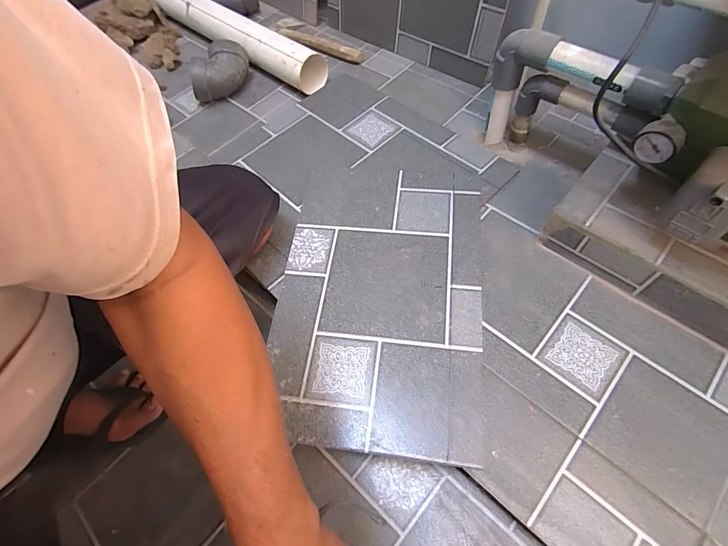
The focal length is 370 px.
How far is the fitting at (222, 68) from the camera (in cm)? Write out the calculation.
Edge pixels: (218, 39), (218, 100)
Physical span ~ 14.7 cm
Span in pixels = 100 - 39 = 61 px
Distance from the camera = focal length * physical span / span in pixels = 370 * 14.7 / 61 = 89.2 cm
